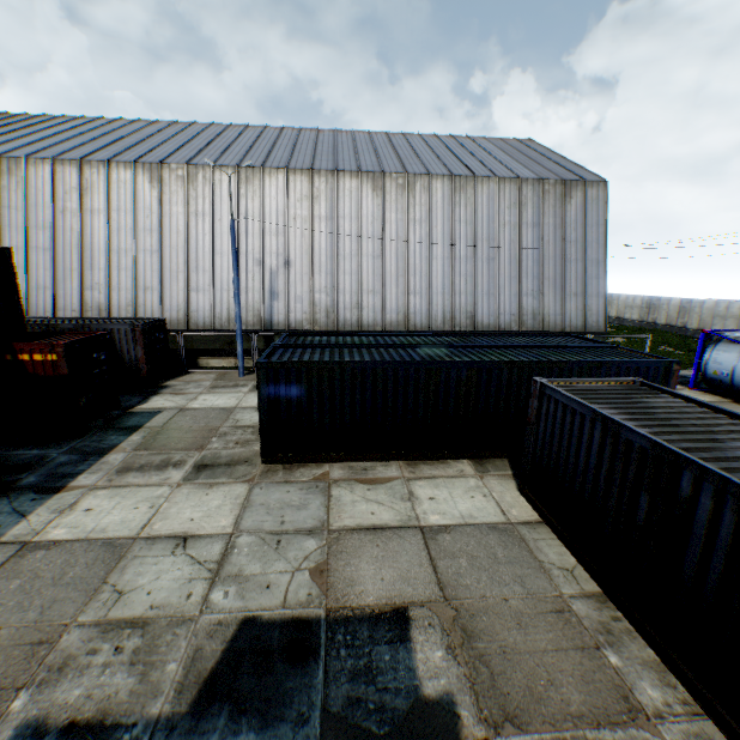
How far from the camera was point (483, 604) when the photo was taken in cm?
642

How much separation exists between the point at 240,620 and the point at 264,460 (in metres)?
5.14

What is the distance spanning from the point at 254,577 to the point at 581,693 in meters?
5.20

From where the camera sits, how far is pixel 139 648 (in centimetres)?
555

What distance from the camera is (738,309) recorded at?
3296 cm

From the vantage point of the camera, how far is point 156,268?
22222 mm

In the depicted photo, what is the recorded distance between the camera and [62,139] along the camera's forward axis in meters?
25.0

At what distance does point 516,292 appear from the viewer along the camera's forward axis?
951 inches

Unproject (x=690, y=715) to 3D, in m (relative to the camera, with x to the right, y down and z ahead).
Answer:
(4.01, 4.32, 4.84)

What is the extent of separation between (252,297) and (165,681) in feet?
65.6

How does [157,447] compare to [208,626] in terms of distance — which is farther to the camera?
[157,447]

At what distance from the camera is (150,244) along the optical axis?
22.2 m

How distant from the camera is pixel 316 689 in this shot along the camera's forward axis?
506 cm

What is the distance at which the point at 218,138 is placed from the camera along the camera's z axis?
27.8 meters

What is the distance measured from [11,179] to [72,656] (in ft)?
88.8

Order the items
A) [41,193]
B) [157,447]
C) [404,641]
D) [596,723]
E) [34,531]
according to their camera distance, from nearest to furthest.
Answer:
[596,723] < [404,641] < [34,531] < [157,447] < [41,193]

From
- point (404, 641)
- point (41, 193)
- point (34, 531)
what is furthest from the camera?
point (41, 193)

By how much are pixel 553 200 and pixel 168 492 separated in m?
26.2

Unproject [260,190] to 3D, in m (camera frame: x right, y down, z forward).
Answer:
(-6.50, -10.65, 22.67)

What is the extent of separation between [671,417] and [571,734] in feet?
16.9

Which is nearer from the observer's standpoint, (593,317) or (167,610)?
(167,610)

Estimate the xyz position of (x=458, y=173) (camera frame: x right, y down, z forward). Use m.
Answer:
(5.56, -12.44, 24.10)

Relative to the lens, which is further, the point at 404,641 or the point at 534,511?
the point at 534,511
